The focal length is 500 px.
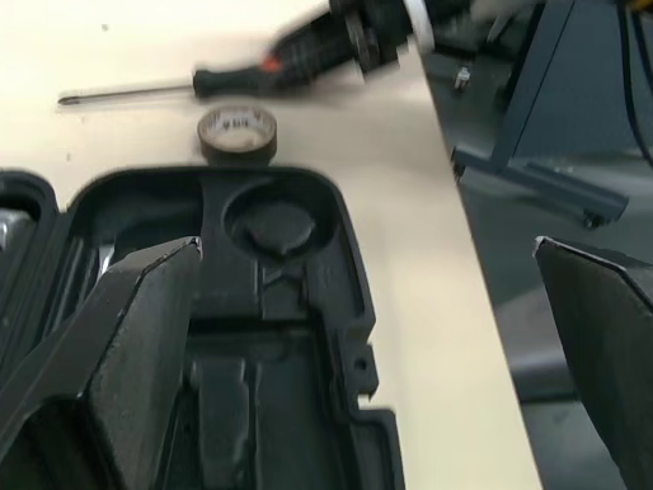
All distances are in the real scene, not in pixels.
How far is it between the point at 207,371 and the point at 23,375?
143 millimetres

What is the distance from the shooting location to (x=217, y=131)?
1.039 ft

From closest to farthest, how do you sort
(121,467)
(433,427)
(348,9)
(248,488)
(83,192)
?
(121,467) → (248,488) → (433,427) → (83,192) → (348,9)

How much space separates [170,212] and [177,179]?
18mm

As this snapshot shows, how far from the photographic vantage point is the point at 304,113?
0.350m

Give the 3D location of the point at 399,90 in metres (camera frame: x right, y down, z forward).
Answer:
(0.055, -0.116, 0.374)

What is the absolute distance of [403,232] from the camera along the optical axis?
28.5 cm

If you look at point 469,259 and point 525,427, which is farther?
point 469,259

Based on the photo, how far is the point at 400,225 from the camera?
11.36 inches

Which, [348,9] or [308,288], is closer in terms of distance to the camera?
[308,288]

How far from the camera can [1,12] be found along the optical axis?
413 mm

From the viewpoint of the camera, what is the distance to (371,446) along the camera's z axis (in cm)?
18.3

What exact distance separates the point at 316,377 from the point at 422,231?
0.366 ft

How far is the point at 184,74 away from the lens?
367mm

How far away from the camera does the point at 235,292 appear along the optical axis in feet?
0.742

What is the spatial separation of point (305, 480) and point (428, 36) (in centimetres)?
26.8

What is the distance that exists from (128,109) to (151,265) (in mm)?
295

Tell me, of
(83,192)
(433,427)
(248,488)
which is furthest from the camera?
(83,192)

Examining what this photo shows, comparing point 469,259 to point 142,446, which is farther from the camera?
point 469,259

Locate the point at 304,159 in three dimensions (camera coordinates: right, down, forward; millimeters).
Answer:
(-14, -55, 320)

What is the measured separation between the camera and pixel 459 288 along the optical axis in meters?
0.262

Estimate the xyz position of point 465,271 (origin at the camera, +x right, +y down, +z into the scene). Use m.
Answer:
(0.074, 0.014, 0.270)

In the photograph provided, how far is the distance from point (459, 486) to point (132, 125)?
28.2 centimetres
